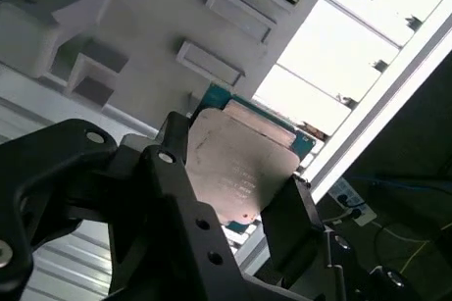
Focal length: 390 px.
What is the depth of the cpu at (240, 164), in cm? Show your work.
Real span: about 4.4 cm
Edges: (191, 124), (276, 193)
Apparent span = sqrt((276 - 191)^2 + (193 - 124)^2) = 109 px
Distance from the camera = focal length * real span / apparent span = 390 * 4.4 / 109 = 15.7 cm
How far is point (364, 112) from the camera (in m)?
0.354
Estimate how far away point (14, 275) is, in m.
0.061
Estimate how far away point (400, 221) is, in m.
1.419
